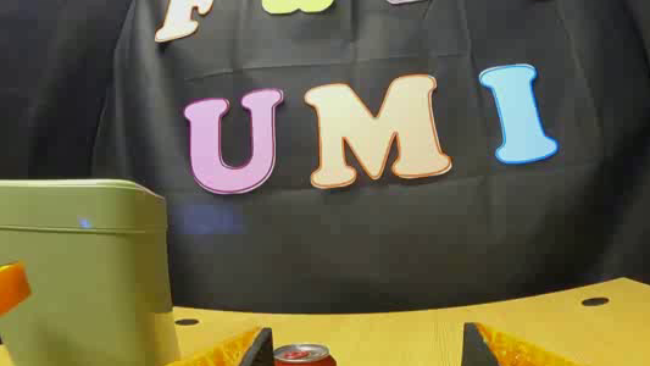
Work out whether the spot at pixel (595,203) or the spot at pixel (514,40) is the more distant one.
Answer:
the spot at pixel (514,40)
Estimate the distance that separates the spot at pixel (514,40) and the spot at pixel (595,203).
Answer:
approximately 543 mm
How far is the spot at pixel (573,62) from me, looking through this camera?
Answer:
approximately 909 mm
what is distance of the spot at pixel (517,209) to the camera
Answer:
approximately 870 mm
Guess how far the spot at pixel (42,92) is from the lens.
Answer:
approximately 930 mm
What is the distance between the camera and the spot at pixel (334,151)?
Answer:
approximately 985 mm
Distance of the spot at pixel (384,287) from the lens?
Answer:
approximately 905 mm
